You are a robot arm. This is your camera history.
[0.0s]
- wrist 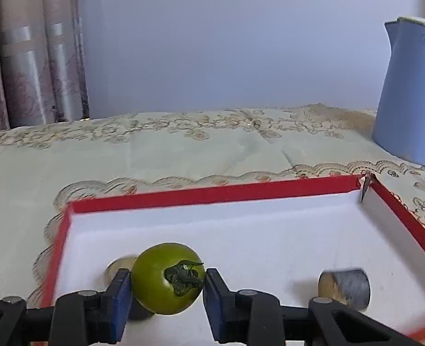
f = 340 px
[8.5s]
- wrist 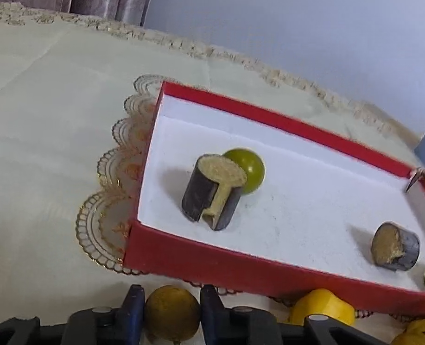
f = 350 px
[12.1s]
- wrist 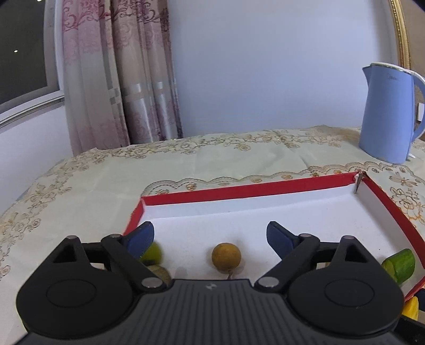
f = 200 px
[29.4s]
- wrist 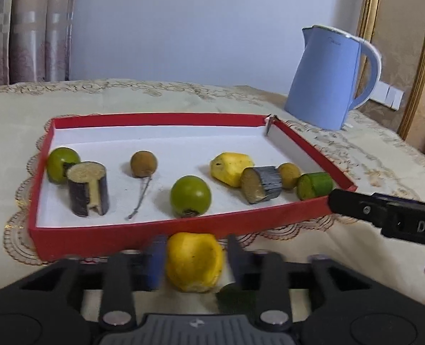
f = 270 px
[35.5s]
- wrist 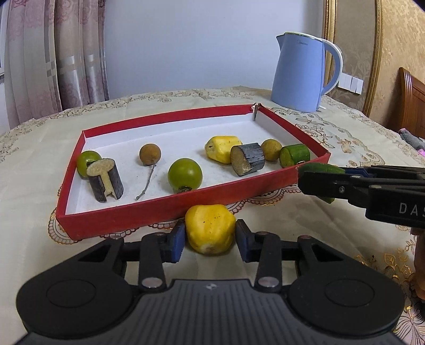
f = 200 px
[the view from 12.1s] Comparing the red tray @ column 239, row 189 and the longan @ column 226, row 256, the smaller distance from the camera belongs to the longan.
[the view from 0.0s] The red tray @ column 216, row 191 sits 12.7 in from the camera.
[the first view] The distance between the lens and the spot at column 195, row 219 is 12.7 in.
